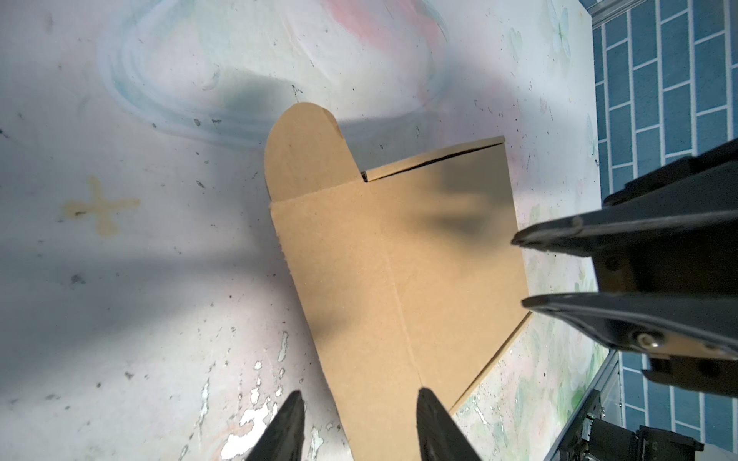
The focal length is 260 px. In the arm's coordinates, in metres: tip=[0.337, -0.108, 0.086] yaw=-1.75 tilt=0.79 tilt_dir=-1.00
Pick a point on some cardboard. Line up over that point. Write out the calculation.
Cardboard: pixel (406, 263)
Going straight down, the gripper lands at: (287, 341)
Error right in the image ≈ 0.053 m
Error up in the image ≈ 0.043 m
Image right, in the arm's axes = (cos(yaw), sin(yaw)) = (cos(-1.75), sin(-1.75)) = (-0.178, -0.984)
Image up, in the arm's axes = (-sin(yaw), cos(yaw)) = (0.984, -0.178)
Move = error right × image right + error up × image up = 0.053 × (-0.178, -0.984) + 0.043 × (0.984, -0.178) = (0.033, -0.060) m
Goal = tip + move = (0.337, -0.108) + (0.033, -0.060) = (0.370, -0.168) m
Distance to move = √(0.033² + (-0.060)²) = 0.068 m
Already lined up (within 0.02 m)? 0.068 ≥ 0.02, so no
